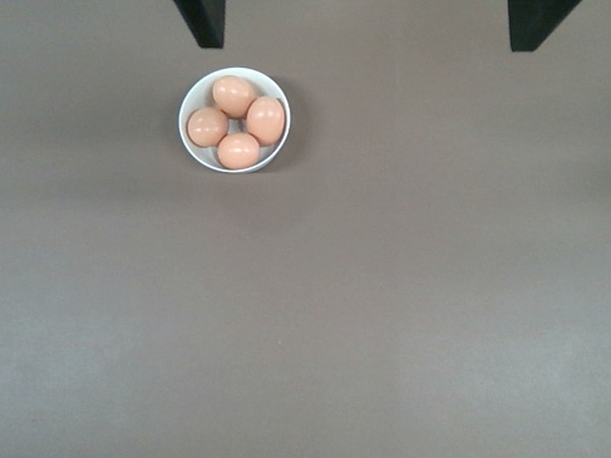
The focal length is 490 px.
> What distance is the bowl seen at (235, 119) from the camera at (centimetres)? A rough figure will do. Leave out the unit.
54
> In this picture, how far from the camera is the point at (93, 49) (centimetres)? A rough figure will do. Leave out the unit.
59
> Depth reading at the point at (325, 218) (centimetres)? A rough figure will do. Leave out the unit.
55
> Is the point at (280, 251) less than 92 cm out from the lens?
Yes.
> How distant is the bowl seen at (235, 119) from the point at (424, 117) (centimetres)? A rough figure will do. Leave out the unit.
22
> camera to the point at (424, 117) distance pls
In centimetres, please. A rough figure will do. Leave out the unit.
56
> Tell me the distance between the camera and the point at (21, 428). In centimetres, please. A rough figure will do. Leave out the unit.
52
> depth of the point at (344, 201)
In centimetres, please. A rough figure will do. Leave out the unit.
55
